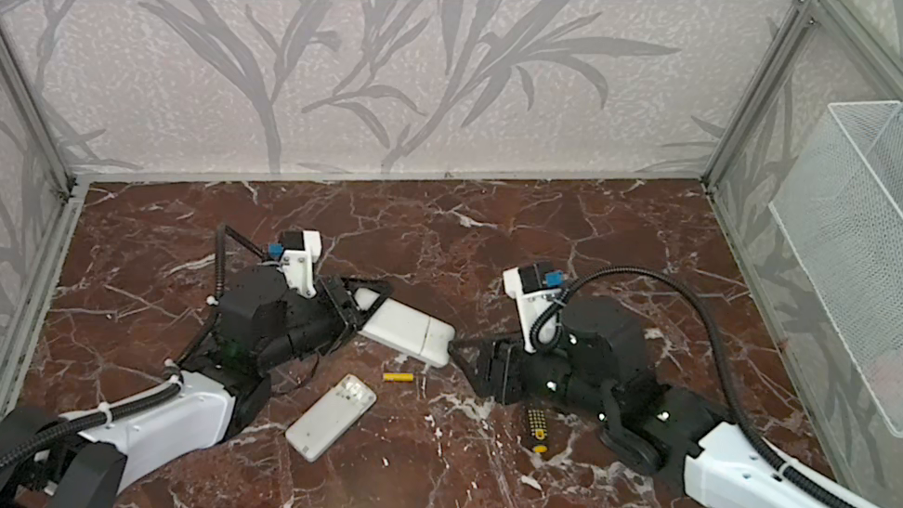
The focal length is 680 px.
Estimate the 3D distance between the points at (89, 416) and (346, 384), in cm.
51.4
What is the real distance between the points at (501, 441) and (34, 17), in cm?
92.1
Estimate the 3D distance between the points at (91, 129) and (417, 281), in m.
0.633
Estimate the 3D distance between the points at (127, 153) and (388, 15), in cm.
54.4
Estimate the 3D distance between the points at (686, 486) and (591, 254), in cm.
61.4
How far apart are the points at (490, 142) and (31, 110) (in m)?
0.789
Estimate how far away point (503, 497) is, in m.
0.882
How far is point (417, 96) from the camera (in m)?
1.167
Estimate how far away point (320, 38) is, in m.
1.077
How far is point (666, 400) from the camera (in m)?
0.605
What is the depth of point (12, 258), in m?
1.136
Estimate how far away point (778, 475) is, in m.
0.516
